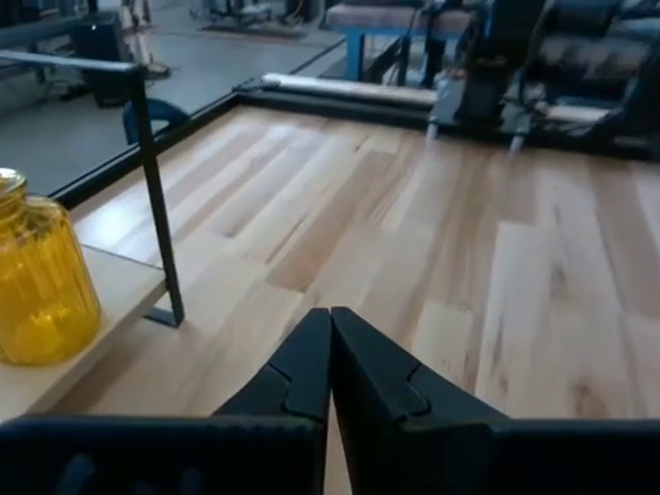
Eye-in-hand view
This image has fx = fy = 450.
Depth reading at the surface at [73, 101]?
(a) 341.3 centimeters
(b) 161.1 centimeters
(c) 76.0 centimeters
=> (a) 341.3 centimeters
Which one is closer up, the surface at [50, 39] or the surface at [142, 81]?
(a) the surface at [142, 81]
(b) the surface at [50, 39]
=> (a) the surface at [142, 81]
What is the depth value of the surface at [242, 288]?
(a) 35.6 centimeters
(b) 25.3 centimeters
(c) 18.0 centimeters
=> (a) 35.6 centimeters
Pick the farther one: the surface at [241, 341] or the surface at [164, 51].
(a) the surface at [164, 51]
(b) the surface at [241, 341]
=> (a) the surface at [164, 51]
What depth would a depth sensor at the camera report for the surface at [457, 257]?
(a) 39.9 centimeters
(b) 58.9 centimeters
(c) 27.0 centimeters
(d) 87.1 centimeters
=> (a) 39.9 centimeters
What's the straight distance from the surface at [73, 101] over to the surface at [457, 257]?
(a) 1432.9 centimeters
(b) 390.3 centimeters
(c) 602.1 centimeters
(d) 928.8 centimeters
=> (b) 390.3 centimeters
